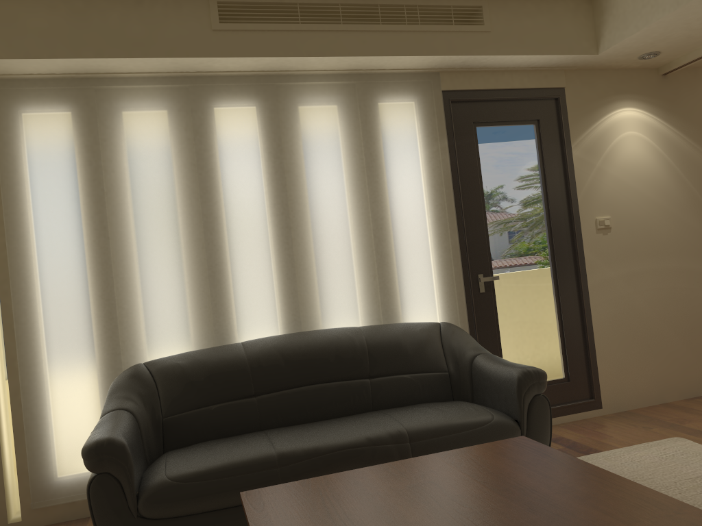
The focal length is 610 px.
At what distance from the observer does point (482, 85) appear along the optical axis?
436 centimetres

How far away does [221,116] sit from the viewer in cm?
385

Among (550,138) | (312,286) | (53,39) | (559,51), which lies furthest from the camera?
(550,138)

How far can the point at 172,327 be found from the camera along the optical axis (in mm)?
3710

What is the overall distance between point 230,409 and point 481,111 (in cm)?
271

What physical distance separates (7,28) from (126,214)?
116 cm

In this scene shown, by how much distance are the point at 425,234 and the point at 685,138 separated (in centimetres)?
239

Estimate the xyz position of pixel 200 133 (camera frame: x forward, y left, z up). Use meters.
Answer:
(3.81, 0.94, 0.81)

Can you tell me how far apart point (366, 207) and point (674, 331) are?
266 cm

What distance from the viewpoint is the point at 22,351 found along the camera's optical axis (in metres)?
3.48

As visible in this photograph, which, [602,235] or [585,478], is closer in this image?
[585,478]

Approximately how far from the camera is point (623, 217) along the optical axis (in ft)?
15.2

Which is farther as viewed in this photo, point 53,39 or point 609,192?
point 609,192

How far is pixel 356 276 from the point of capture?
4.04 m

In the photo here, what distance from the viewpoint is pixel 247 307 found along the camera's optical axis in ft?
12.6

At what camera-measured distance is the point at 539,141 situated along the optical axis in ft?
14.9

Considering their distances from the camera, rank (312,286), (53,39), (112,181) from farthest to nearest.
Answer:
(312,286)
(112,181)
(53,39)

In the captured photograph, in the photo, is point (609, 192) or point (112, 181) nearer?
point (112, 181)

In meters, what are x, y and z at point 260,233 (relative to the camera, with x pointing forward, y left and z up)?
(3.88, 0.58, 0.19)

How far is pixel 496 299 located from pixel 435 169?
1038mm

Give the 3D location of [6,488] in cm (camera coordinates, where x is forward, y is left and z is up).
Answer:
(347, 197, -129)

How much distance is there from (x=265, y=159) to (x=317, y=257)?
2.33 ft

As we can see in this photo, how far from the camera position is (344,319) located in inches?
158
